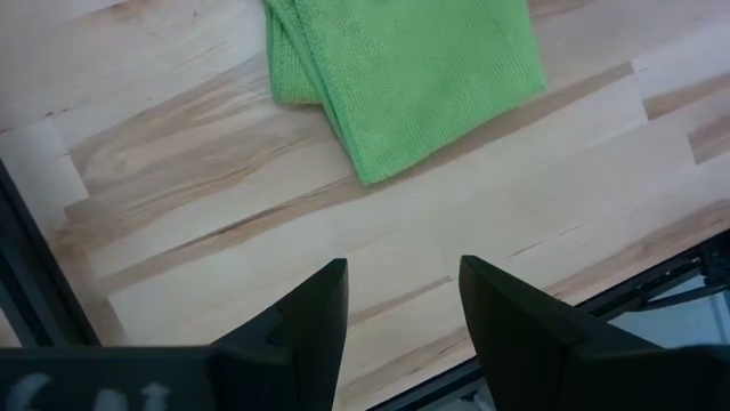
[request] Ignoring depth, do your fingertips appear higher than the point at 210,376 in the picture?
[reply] Yes.
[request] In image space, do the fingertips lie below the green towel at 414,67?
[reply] Yes.
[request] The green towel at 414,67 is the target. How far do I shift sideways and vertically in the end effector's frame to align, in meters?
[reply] The in-plane displacement from the gripper axis to the green towel at 414,67 amounts to 0.015m to the right and 0.059m up.
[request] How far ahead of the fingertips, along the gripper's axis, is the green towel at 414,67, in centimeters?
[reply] In the gripper's forward direction, the gap from the tips to the green towel at 414,67 measures 12.6cm.
